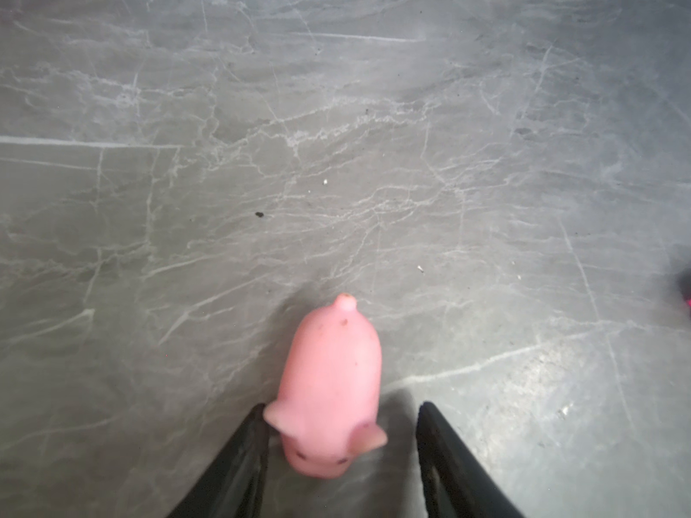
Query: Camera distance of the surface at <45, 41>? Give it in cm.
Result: 13.6 centimeters
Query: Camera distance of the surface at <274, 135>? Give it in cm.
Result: 12.9 centimeters
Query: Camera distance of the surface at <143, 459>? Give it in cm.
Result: 9.5 centimeters
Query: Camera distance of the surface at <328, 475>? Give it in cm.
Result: 8.4 centimeters
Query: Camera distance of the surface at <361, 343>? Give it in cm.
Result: 8.8 centimeters
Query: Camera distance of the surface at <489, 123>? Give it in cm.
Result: 13.7 centimeters
